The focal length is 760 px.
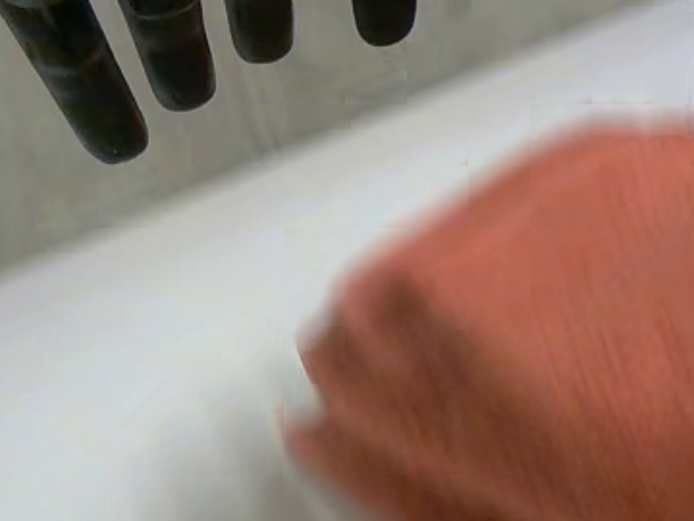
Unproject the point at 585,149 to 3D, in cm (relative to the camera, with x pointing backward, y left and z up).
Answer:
(-26.7, -8.5, 3.9)

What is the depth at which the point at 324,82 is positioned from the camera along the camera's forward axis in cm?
67.8

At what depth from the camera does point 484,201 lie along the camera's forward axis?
0.823 feet

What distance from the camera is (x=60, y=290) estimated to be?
53.5 cm

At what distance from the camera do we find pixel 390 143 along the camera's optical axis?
60.1 centimetres

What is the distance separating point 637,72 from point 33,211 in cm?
48.1

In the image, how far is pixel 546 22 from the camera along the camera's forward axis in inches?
29.09

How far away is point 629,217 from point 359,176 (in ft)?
1.065

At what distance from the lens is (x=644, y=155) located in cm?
25.9

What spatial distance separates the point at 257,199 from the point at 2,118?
0.659 ft

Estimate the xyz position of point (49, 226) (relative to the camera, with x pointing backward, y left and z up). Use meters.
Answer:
(-0.629, 0.237, 0.026)

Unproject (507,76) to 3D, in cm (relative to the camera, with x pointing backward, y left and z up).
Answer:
(-67.8, -14.4, 16.3)

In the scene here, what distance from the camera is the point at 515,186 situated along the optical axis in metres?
0.256

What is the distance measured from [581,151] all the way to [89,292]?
14.02 inches

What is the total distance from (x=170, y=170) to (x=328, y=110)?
147 millimetres

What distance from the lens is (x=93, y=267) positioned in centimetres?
55.8

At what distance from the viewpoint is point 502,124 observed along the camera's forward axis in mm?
545

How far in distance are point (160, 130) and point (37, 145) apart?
93 millimetres
